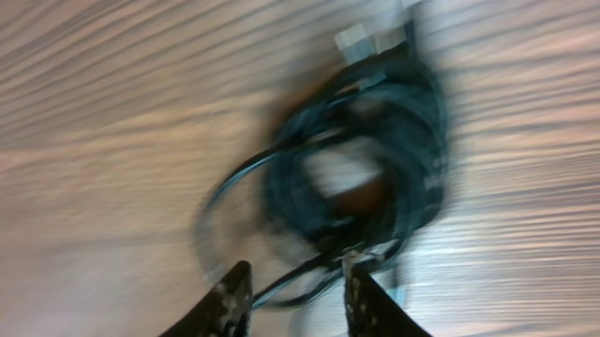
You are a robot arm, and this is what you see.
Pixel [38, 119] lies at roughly 7 inches from the camera.
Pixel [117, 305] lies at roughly 9 inches from the camera.
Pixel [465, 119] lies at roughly 6 inches from the camera.
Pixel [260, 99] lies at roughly 6 inches from the camera.
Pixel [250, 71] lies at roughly 6 inches from the camera.
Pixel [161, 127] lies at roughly 7 inches from the camera.
